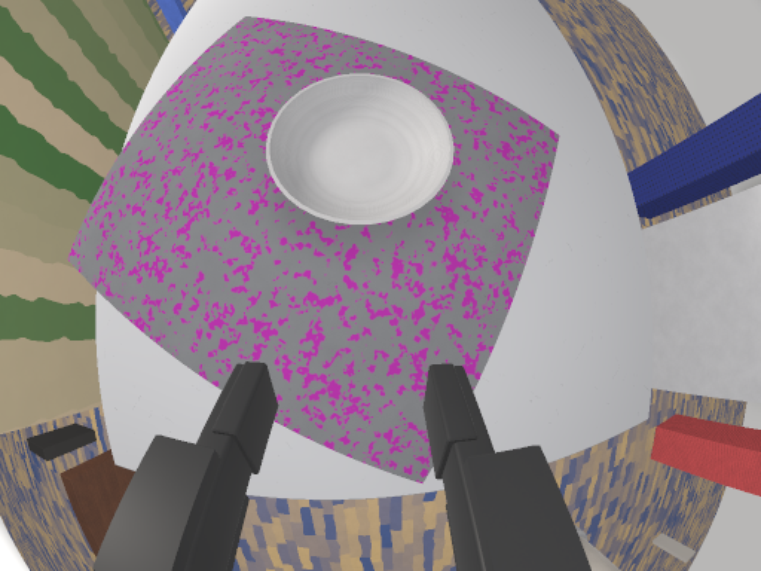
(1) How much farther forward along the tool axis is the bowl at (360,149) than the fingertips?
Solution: Around 17.3 centimetres to go.
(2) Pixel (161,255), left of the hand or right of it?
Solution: For pixel (161,255), it's left.
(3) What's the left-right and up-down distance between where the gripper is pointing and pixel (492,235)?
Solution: Move 11.2 centimetres right and 2.4 centimetres up to align with pixel (492,235).
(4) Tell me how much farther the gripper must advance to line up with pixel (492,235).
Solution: 14.5 centimetres in the pointing direction.
